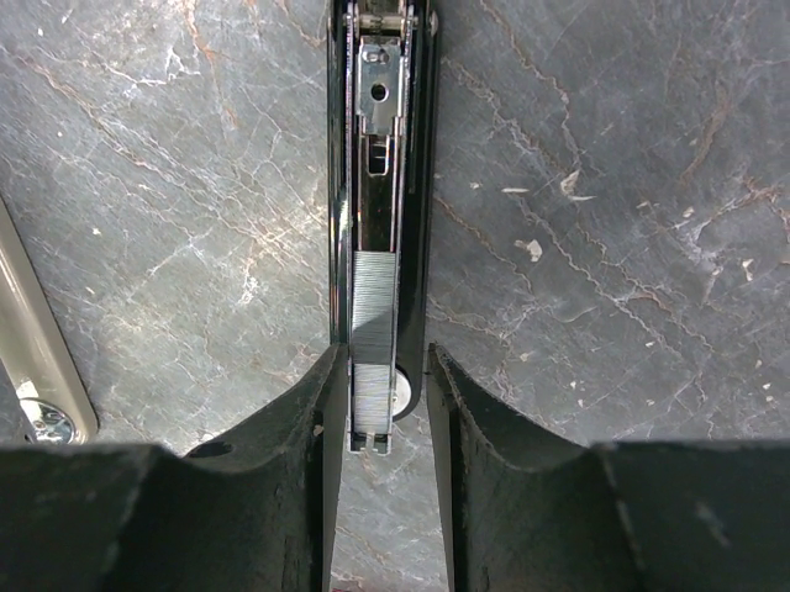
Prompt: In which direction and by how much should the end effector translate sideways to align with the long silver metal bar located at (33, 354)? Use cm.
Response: Probably 14.0 cm to the left.

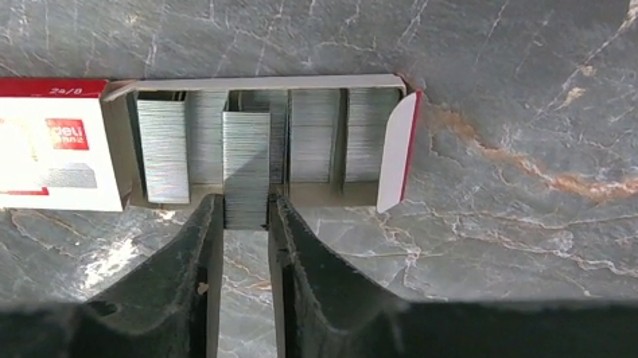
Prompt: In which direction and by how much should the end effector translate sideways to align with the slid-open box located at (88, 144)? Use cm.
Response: Probably 4.1 cm to the left.

